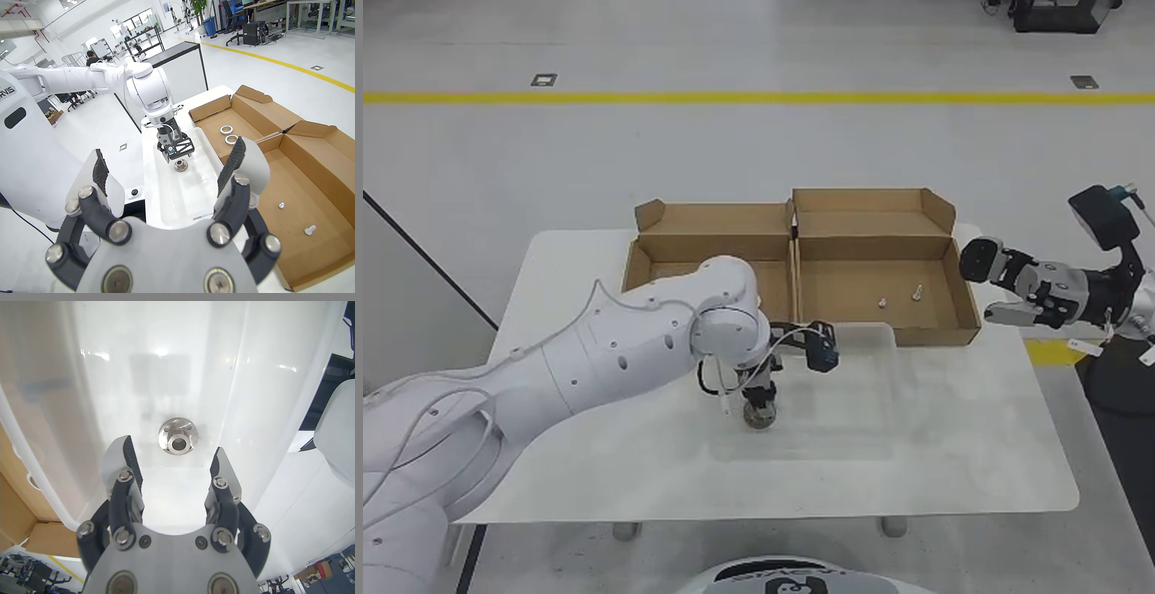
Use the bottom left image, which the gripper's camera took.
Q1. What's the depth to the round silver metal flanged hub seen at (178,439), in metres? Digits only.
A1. 0.178

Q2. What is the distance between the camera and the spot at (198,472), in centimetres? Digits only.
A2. 23.1

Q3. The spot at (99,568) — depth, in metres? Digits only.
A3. 0.050

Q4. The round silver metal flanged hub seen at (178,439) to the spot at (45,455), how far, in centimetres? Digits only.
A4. 13.6

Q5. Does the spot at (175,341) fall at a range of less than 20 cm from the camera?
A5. Yep.

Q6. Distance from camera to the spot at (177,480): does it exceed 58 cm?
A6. Nope.

